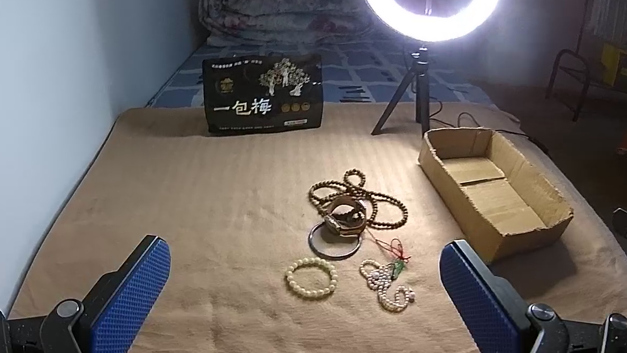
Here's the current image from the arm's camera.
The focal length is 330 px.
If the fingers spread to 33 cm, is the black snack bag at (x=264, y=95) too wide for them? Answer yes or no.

no

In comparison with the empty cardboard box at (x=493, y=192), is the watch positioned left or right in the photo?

left

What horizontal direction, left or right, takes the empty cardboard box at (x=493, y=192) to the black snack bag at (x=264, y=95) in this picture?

left

